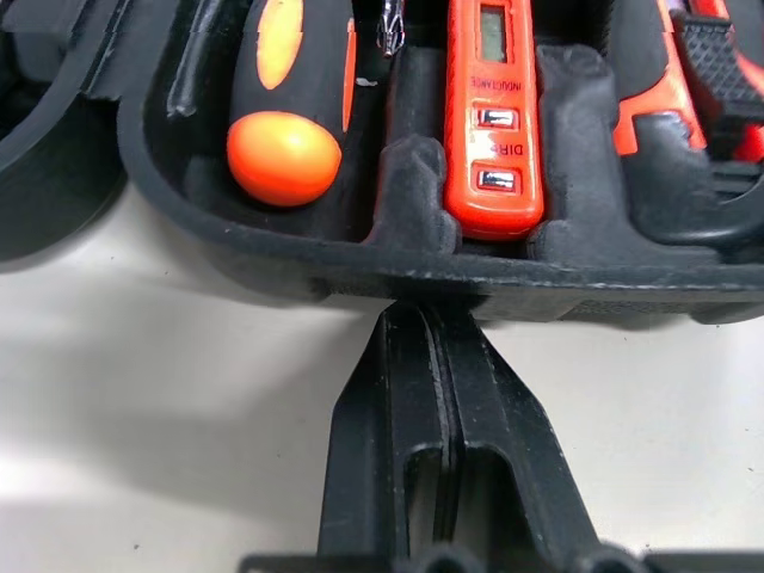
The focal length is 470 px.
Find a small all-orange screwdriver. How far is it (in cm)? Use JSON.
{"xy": [295, 66], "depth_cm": 9.8}
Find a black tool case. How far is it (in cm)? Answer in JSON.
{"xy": [149, 65], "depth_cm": 8.9}
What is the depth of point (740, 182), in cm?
10.2
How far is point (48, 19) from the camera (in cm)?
9.7
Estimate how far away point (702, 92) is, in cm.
11.0
